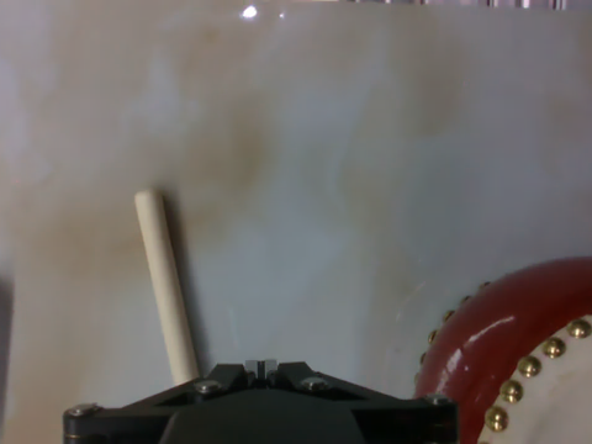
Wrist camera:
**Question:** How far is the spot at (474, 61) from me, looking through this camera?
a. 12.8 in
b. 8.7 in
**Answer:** a

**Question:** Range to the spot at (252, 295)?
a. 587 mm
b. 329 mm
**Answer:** b

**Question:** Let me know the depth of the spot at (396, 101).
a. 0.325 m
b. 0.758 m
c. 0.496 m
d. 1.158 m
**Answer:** a

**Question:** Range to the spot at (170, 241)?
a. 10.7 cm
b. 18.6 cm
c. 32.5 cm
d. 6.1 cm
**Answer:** c

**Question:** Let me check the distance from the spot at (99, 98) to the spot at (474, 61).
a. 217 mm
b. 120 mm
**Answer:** a

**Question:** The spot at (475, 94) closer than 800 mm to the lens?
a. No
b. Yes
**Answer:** b

